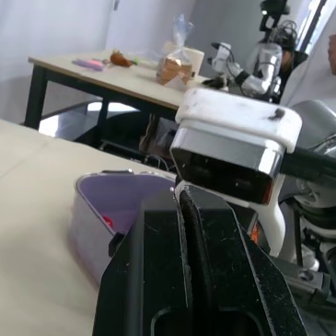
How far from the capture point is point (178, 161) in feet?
0.454

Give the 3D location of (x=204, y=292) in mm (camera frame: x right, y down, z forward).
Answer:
(6, 21, 60)

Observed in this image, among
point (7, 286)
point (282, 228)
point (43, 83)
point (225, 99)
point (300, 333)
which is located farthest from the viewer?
point (43, 83)

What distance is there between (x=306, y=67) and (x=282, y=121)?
3.397 feet

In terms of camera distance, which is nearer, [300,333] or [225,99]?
[300,333]

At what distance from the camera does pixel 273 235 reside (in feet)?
0.545

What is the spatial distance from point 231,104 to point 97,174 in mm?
313

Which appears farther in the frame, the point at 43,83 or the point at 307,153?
the point at 43,83

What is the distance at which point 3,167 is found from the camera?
51.3 centimetres

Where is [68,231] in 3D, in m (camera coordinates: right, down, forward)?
(-0.116, 0.074, 0.417)

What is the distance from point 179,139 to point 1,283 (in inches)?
10.60

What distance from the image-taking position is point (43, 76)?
1.255 metres

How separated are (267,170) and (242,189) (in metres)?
0.016

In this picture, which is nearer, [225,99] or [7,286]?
[225,99]

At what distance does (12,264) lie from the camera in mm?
343

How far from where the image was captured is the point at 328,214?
0.293 meters

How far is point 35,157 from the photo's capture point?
1.882 feet

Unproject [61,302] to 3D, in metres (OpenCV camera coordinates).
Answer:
(-0.097, 0.122, 0.321)

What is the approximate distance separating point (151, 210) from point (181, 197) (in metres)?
0.013

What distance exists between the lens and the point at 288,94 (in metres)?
1.097

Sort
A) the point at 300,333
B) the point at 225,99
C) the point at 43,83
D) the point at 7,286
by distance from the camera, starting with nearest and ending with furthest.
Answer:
1. the point at 300,333
2. the point at 225,99
3. the point at 7,286
4. the point at 43,83

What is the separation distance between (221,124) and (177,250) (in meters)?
0.070

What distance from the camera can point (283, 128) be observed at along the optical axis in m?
0.124
